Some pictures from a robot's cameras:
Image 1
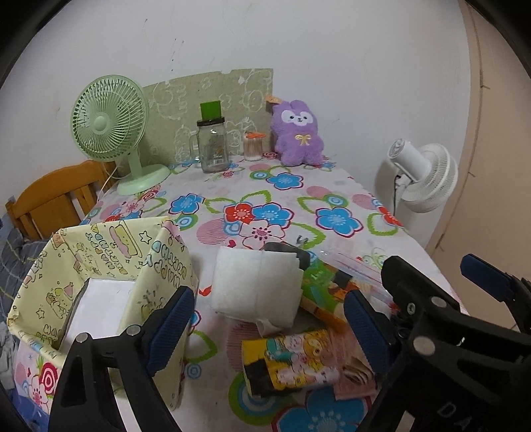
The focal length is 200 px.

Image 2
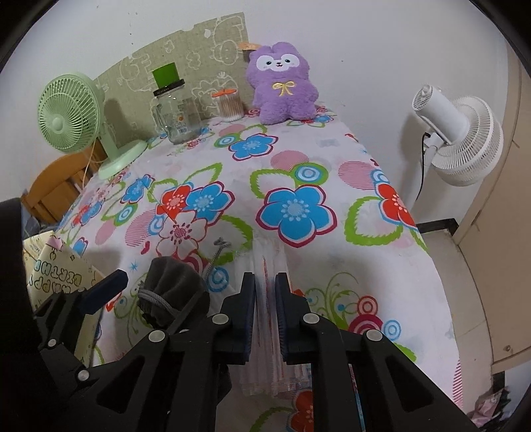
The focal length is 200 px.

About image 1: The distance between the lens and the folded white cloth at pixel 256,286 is 181 mm.
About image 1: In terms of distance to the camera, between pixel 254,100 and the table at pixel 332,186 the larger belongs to pixel 254,100.
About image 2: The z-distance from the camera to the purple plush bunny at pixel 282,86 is 330 mm.
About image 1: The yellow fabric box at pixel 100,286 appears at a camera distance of 205 mm.
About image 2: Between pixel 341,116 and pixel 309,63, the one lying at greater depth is pixel 341,116.
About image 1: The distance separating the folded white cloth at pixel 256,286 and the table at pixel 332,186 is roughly 326 mm.
